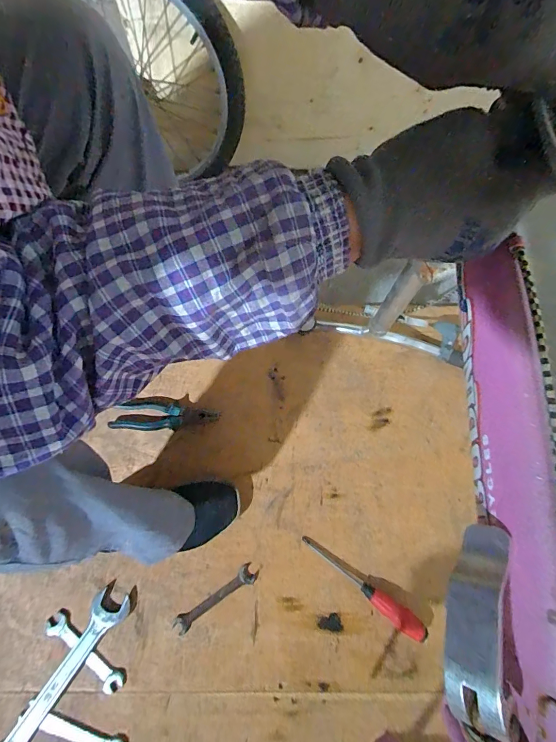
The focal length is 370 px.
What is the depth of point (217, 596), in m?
0.589
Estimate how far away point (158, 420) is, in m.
0.679
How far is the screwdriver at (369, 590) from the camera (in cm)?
58.9
